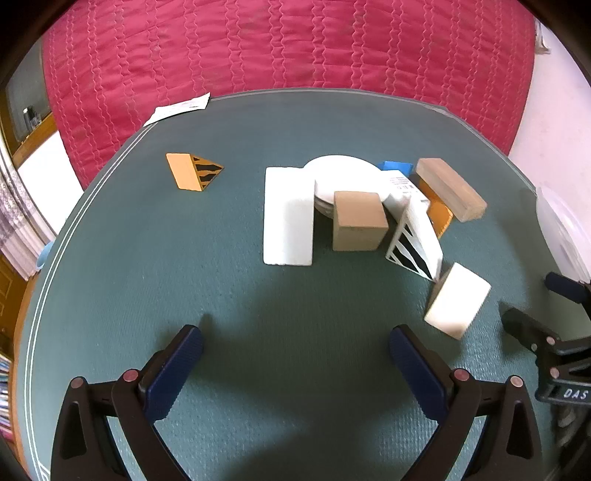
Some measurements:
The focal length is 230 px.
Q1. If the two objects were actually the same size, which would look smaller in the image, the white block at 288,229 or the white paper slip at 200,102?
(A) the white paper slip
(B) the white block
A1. A

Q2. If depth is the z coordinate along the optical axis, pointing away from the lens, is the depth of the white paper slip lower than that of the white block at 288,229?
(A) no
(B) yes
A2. A

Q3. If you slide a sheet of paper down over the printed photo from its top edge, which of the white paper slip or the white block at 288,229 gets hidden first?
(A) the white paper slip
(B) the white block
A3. A

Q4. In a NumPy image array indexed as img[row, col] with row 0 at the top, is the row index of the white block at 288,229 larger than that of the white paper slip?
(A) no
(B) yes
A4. B

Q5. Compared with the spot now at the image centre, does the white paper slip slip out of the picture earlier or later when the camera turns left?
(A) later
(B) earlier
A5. A

